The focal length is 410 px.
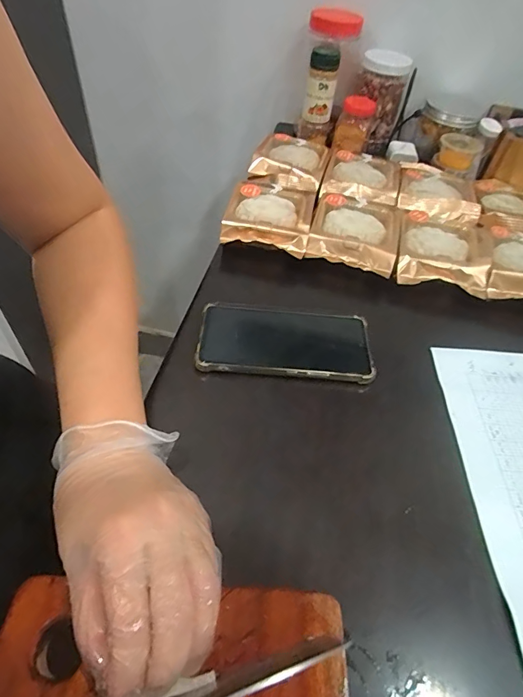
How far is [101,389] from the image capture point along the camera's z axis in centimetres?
27.9

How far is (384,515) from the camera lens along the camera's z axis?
11.71 inches

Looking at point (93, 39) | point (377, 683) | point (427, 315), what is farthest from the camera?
point (93, 39)

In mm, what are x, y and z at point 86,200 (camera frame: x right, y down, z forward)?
(-136, -115, 323)

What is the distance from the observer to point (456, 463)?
328 millimetres

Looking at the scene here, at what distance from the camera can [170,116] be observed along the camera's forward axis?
0.784m

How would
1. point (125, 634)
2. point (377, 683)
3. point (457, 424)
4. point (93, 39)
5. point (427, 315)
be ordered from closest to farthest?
1. point (125, 634)
2. point (377, 683)
3. point (457, 424)
4. point (427, 315)
5. point (93, 39)

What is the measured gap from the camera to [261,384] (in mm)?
364

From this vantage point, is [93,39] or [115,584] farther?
[93,39]

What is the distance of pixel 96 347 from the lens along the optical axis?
0.294 meters

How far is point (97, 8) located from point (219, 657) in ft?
2.954

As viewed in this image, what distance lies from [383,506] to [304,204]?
354 millimetres

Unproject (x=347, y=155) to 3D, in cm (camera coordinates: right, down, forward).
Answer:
(12.1, -27.3, 58.4)

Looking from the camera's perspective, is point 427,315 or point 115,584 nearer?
point 115,584

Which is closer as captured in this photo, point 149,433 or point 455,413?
point 149,433

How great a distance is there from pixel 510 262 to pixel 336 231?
19.1cm

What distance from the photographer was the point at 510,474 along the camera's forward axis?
0.327 metres

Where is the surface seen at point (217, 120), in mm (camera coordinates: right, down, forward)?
(-80, -417, 754)

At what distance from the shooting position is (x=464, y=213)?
0.495m

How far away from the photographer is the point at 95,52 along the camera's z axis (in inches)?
28.81

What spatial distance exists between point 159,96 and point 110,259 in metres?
0.586

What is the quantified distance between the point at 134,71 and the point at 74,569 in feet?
2.688

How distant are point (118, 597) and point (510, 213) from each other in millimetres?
568
